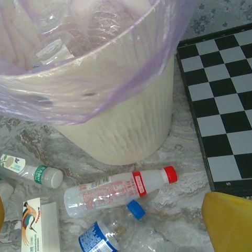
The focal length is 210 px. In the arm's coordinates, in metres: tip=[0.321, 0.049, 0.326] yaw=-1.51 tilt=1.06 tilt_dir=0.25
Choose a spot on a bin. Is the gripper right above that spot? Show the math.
Bin: at (116, 131)
Where the gripper would land: (164, 245)
Offset right in the image ≈ -0.030 m
Offset up in the image ≈ 0.136 m
Image right, in the arm's axes = (cos(yaw), sin(yaw)) = (cos(-1.51), sin(-1.51)) = (0.061, -0.998)
Image up, in the arm's axes = (-sin(yaw), cos(yaw)) = (0.998, 0.061)
Move = offset right · image right + offset up · image up = -0.030 · (0.061, -0.998) + 0.136 · (0.998, 0.061) = (0.134, 0.038) m
Goal = tip + move = (0.321, 0.049) + (0.134, 0.038) = (0.455, 0.087) m
Length of the move = √(0.134² + 0.038²) = 0.139 m
Lined up (within 0.02 m)? 0.139 ≥ 0.02, so no
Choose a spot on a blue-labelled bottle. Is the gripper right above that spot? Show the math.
Blue-labelled bottle: at (99, 238)
Where the gripper would land: (164, 245)
Offset right in the image ≈ -0.093 m
Offset up in the image ≈ 0.011 m
Image right, in the arm's axes = (cos(yaw), sin(yaw)) = (cos(-1.51), sin(-1.51)) = (0.061, -0.998)
Image up, in the arm's axes = (-sin(yaw), cos(yaw)) = (0.998, 0.061)
Move = offset right · image right + offset up · image up = -0.093 · (0.061, -0.998) + 0.011 · (0.998, 0.061) = (0.005, 0.093) m
Goal = tip + move = (0.321, 0.049) + (0.005, 0.093) = (0.326, 0.142) m
Length of the move = √(0.005² + 0.093²) = 0.093 m
Lined up (within 0.02 m)? 0.093 ≥ 0.02, so no
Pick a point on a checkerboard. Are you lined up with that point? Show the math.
Checkerboard: at (231, 100)
Where the gripper would land: (164, 245)
Offset right in the image ≈ 0.167 m
Offset up in the image ≈ 0.224 m
Image right, in the arm's axes = (cos(yaw), sin(yaw)) = (cos(-1.51), sin(-1.51)) = (0.061, -0.998)
Image up, in the arm's axes = (-sin(yaw), cos(yaw)) = (0.998, 0.061)
Move = offset right · image right + offset up · image up = 0.167 · (0.061, -0.998) + 0.224 · (0.998, 0.061) = (0.234, -0.153) m
Goal = tip + move = (0.321, 0.049) + (0.234, -0.153) = (0.555, -0.104) m
Length of the move = √(0.234² + (-0.153)²) = 0.280 m
Lined up (within 0.02 m)? 0.280 ≥ 0.02, so no
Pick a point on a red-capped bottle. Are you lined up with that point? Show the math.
Red-capped bottle: at (110, 192)
Where the gripper would land: (164, 245)
Offset right in the image ≈ -0.071 m
Offset up in the image ≈ 0.081 m
Image right, in the arm's axes = (cos(yaw), sin(yaw)) = (cos(-1.51), sin(-1.51)) = (0.061, -0.998)
Image up, in the arm's axes = (-sin(yaw), cos(yaw)) = (0.998, 0.061)
Move = offset right · image right + offset up · image up = -0.071 · (0.061, -0.998) + 0.081 · (0.998, 0.061) = (0.077, 0.076) m
Goal = tip + move = (0.321, 0.049) + (0.077, 0.076) = (0.398, 0.125) m
Length of the move = √(0.077² + 0.076²) = 0.108 m
Lined up (within 0.02 m)? 0.108 ≥ 0.02, so no
